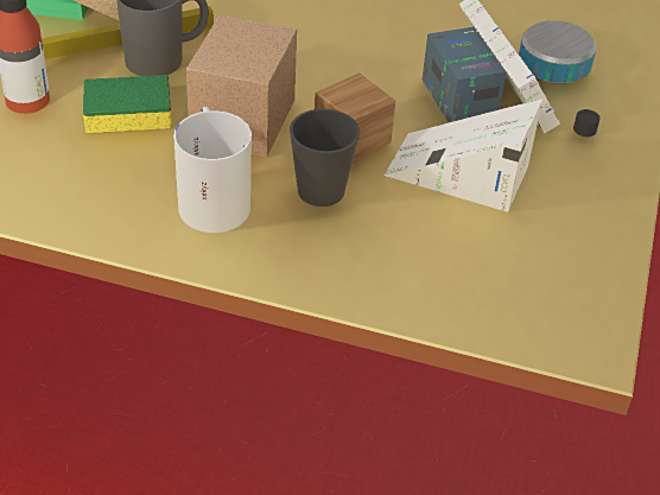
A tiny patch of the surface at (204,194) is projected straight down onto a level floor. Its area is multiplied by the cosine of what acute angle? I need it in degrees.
Approximately 89 degrees

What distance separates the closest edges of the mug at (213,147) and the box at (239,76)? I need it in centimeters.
Approximately 2 centimetres

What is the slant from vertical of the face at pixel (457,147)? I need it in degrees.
Approximately 56 degrees

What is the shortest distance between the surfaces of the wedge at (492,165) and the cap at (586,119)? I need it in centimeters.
Approximately 8 centimetres

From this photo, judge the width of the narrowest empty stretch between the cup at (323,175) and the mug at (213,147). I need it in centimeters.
Approximately 4 centimetres

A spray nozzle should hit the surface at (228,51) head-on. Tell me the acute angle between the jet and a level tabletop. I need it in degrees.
Approximately 90 degrees

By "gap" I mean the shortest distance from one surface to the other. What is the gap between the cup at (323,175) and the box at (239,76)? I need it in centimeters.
Approximately 4 centimetres

